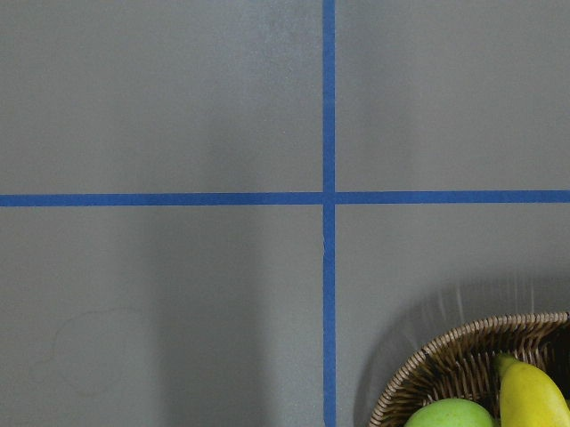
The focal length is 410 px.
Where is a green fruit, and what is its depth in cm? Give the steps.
Position in the image: (446, 413)
Endpoints: (414, 412), (488, 412)
Span in pixels = 488 - 414 = 74 px
Real span ≈ 5.0 cm
Distance = focal length · real span / span in pixels = 410 · 5.0 / 74 = 27.7 cm
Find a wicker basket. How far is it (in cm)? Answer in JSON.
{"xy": [451, 366], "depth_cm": 31.7}
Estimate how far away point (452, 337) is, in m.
0.287
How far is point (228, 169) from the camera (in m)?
0.336
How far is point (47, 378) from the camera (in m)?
0.339
